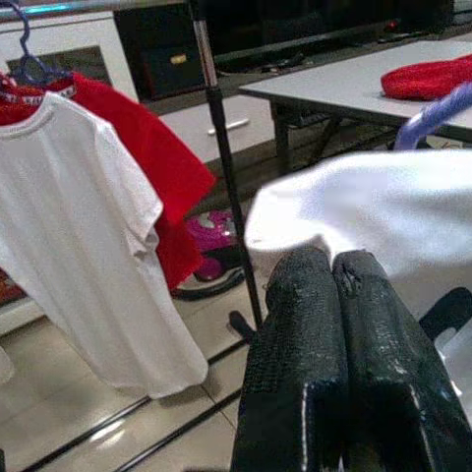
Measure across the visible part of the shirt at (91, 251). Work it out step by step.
True span ≈ 59.5 cm
Opposite edges: (6, 126), (185, 388)
Apparent span = sqrt((185 - 6)^2 + (388 - 126)^2) = 317 px
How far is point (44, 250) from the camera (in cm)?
68.6
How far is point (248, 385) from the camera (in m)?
0.063
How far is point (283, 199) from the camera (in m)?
0.108
